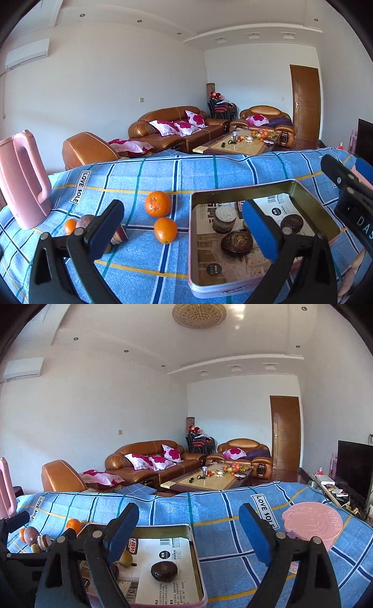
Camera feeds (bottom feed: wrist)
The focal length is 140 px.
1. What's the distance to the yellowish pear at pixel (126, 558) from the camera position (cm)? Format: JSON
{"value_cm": 17.1}
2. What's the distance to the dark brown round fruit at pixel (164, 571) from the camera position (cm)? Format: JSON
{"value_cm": 14.8}
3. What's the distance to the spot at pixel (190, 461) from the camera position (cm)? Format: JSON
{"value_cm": 315.5}
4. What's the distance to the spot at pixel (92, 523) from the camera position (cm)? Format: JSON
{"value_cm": 21.0}
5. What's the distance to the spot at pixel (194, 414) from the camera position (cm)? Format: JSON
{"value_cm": 446.4}
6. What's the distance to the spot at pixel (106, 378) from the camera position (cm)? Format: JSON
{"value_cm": 205.5}
